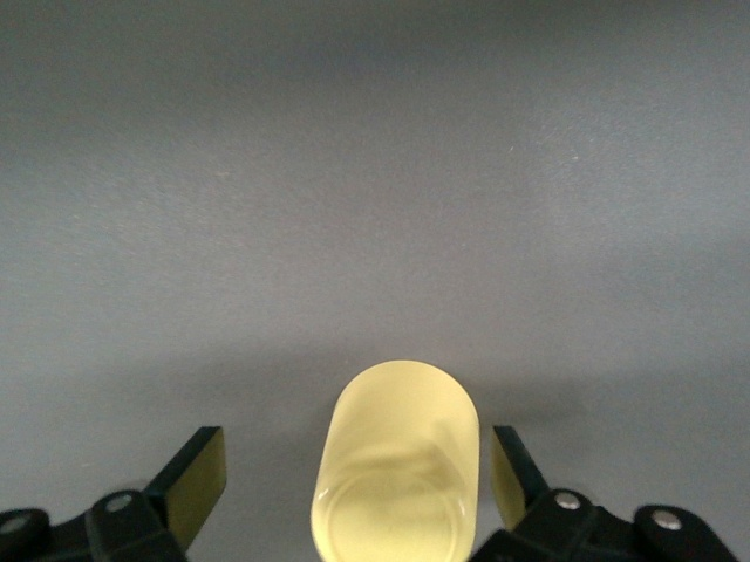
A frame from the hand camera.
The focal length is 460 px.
How far must the end effector travel sideways and vertically to aim directly at the yellow cup seen at (394, 500), in millimeters?
=> Right 16 mm / down 13 mm
